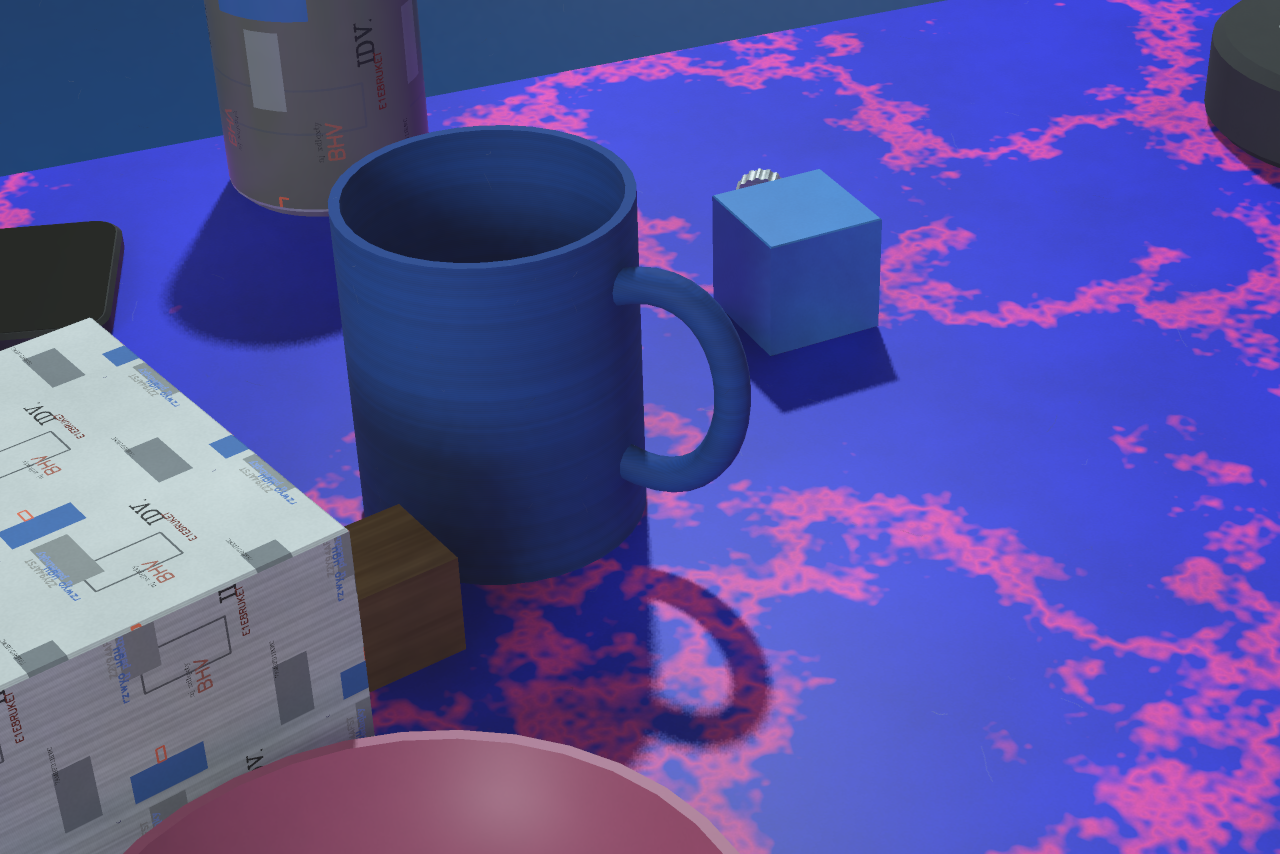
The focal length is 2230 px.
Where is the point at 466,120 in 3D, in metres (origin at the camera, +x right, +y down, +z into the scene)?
(-0.067, -0.118, 0.860)

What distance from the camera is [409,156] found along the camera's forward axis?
62.1 centimetres

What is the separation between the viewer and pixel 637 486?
63.0 cm

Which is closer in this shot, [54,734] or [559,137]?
[54,734]

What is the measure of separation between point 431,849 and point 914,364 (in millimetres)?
266

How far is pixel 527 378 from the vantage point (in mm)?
579

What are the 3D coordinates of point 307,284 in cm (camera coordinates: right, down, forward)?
(-11.3, -4.8, 75.7)

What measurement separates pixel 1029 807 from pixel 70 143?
7.512ft

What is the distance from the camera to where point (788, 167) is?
0.819 m

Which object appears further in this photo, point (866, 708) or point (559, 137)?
point (559, 137)

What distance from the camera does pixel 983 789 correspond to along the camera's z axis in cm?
54.1

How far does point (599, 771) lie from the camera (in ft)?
1.629

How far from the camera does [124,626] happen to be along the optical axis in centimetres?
47.2

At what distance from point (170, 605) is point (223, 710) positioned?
0.110ft

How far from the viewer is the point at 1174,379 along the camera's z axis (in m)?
0.692

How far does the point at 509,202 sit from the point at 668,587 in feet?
0.394
